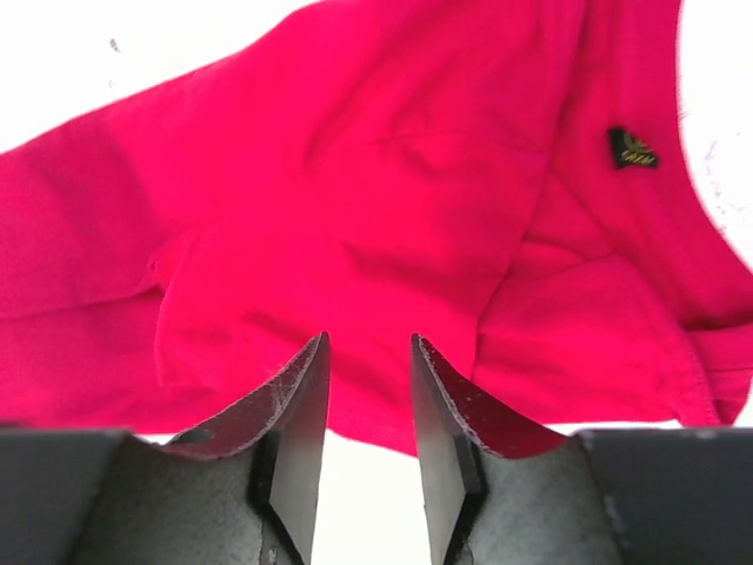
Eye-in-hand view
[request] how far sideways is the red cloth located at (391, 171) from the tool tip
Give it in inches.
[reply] 0.4 in to the right.
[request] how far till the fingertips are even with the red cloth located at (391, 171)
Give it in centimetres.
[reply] 9.2 cm.
